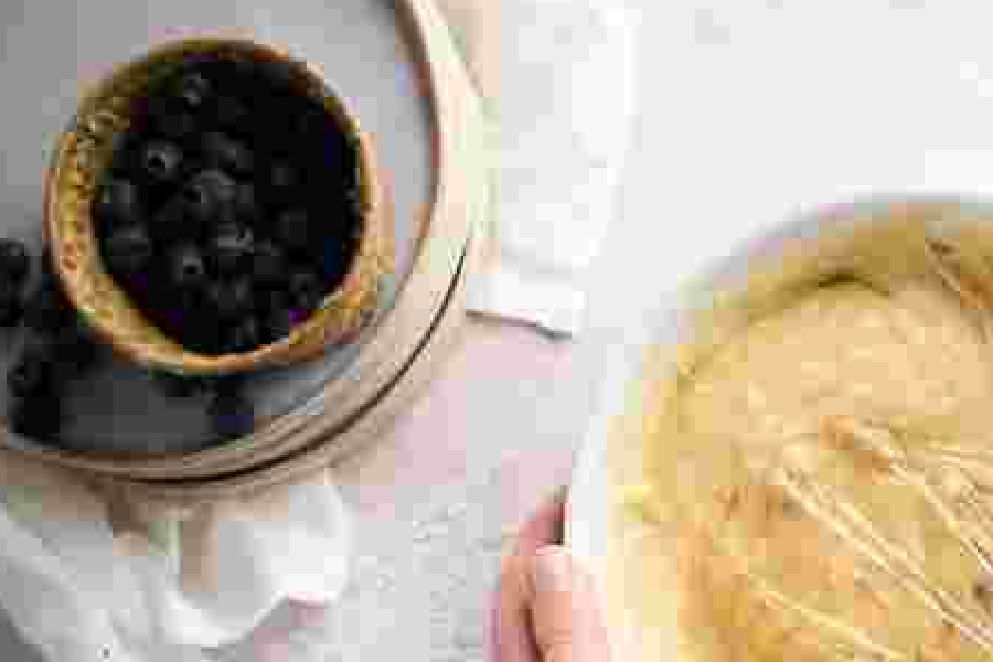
<question>Distance of the fresh blueberry pile seen at 230,206 from the lens? Use a full sentence.</question>
<answer>The camera sees the fresh blueberry pile seen at 230,206 at a depth of 84.5 centimetres.</answer>
<question>Distance of the wooden bowl seen at 82,223 from the lens? Use a full sentence.</question>
<answer>The camera sees the wooden bowl seen at 82,223 at a depth of 84.8 centimetres.</answer>
<question>what is distance between the wooden bowl seen at 82,223 and the fresh blueberry pile seen at 230,206
Use a full sentence.</question>
<answer>Measured point to point, the wooden bowl seen at 82,223 and the fresh blueberry pile seen at 230,206 are 4.9 centimetres apart.</answer>
<question>Verify: width of the wooden bowl seen at 82,223 > 30 centimetres?</question>
<answer>no</answer>
<question>will need to grip the fresh blueberry pile seen at 230,206, how wide is it
Use a full sentence.</question>
<answer>The real-world width of the fresh blueberry pile seen at 230,206 is close to 9.7 centimetres.</answer>
